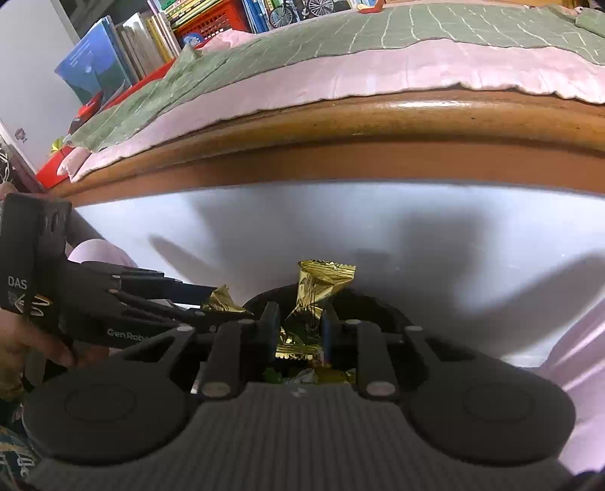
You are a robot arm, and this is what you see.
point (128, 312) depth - 15 centimetres
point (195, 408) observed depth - 5 centimetres
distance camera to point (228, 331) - 8 centimetres
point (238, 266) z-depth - 42 centimetres
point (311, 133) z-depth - 16 centimetres
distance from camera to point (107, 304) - 16 centimetres
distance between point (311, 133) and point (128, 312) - 16 centimetres
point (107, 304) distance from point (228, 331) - 13 centimetres
